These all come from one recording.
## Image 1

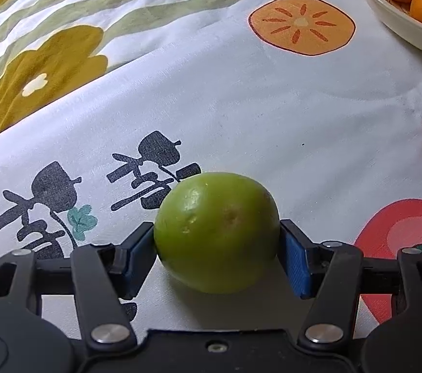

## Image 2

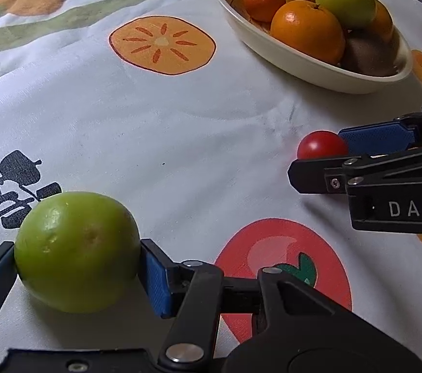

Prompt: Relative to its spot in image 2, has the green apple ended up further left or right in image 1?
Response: right

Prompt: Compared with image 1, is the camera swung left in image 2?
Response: no

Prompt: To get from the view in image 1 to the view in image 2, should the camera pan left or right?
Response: right

